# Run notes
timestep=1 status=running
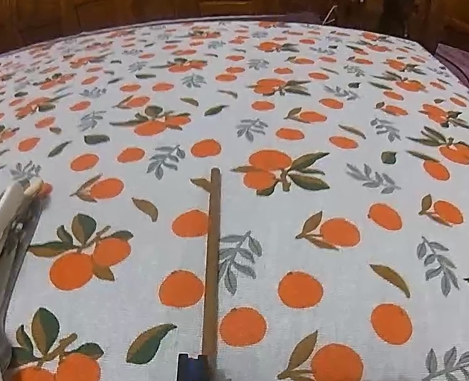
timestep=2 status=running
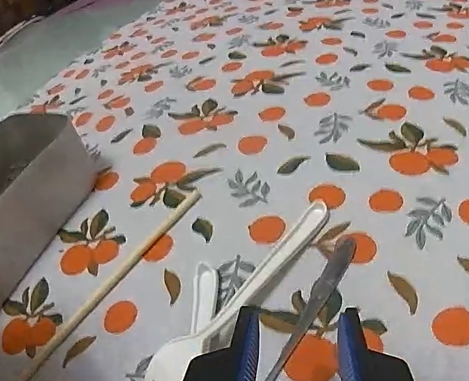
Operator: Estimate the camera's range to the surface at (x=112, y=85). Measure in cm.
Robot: 46.3
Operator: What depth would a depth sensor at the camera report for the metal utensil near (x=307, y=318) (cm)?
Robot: 19.0
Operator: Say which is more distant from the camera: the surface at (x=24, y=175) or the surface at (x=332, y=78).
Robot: surface at (x=332, y=78)
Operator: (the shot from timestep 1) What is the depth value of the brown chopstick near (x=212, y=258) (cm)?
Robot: 17.3
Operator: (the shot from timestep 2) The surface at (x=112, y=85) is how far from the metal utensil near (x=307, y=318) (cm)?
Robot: 37.1
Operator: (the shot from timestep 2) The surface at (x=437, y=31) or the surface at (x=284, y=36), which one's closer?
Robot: surface at (x=437, y=31)
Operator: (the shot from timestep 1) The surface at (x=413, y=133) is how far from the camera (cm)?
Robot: 27.5
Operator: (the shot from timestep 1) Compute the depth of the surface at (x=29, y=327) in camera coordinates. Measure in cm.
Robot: 14.1
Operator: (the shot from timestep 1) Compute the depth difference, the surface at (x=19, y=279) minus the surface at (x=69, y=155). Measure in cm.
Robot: -9.1
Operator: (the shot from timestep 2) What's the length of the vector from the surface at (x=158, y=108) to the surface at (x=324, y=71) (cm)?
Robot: 15.5
